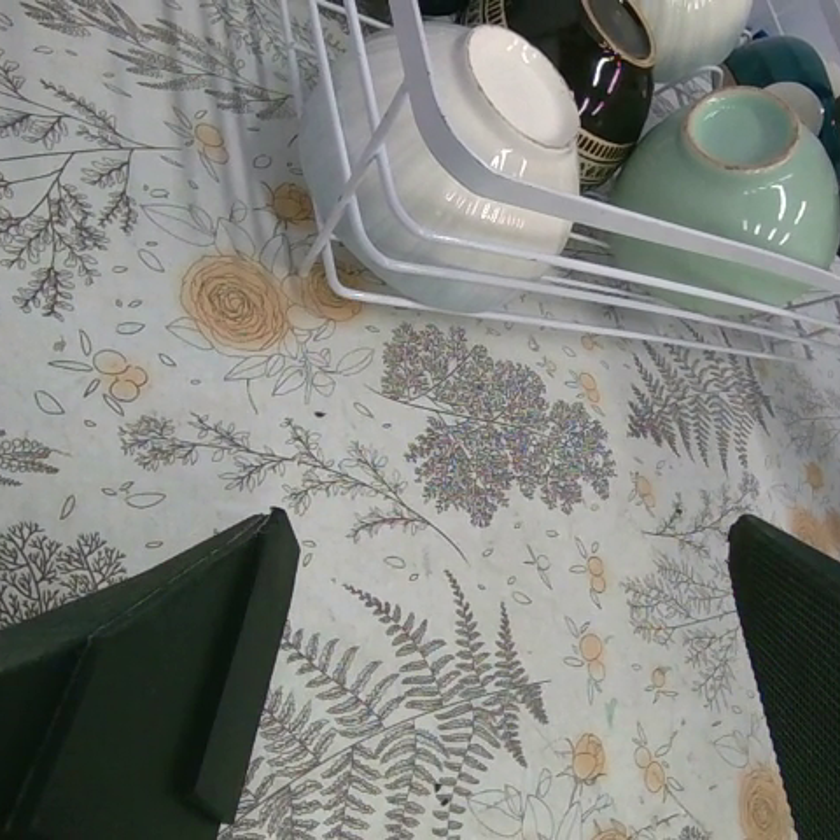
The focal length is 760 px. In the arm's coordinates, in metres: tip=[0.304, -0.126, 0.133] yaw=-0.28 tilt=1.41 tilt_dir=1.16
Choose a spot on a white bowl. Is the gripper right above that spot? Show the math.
White bowl: at (499, 86)
Where the gripper would land: (259, 634)
Gap right in the image ≈ 0.018 m
Gap up in the image ≈ 0.175 m
Image right, in the arm's axes = (cos(yaw), sin(yaw)) = (cos(-0.28), sin(-0.28)) = (0.961, -0.276)
Image up, in the arm's axes = (-sin(yaw), cos(yaw)) = (0.276, 0.961)
Move = gap right * image right + gap up * image up = 0.018 * (0.961, -0.276) + 0.175 * (0.276, 0.961) = (0.066, 0.163) m
Goal = tip + move = (0.304, -0.126) + (0.066, 0.163) = (0.370, 0.037) m
Length of the move = sqrt(0.066^2 + 0.163^2) = 0.176 m
Lined up (within 0.02 m)? 0.176 >= 0.02, so no
